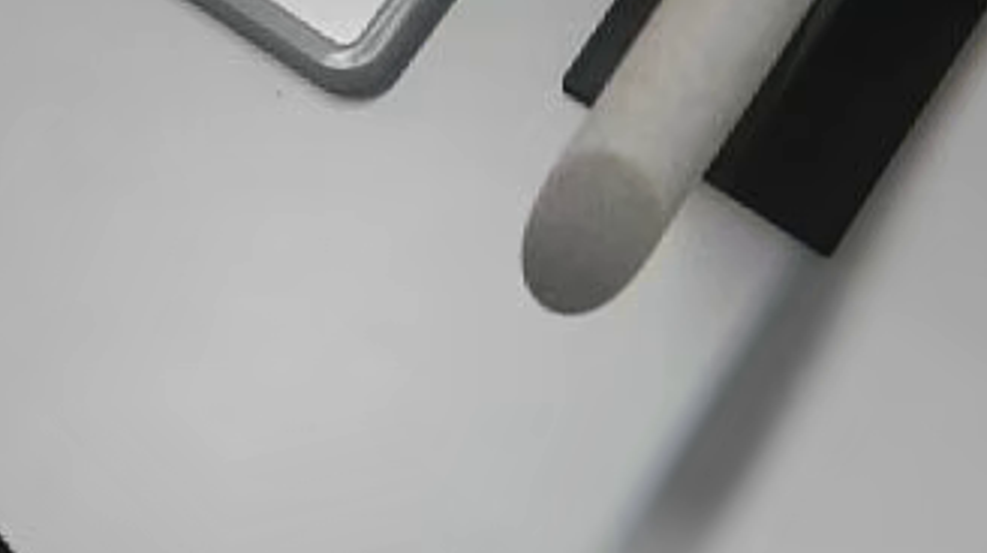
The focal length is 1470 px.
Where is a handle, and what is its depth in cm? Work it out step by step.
Position in the image: (717, 34)
Edge pixels: (653, 15), (758, 84)
Apparent size = √((758 − 653)² + (84 − 15)²) = 126 px
Actual size ≈ 1.8 cm
Depth = focal length × actual size / apparent size = 1470 × 1.8 / 126 = 21.0 cm
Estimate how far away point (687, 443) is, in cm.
34.7
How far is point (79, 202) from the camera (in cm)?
34.3
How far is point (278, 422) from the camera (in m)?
0.340
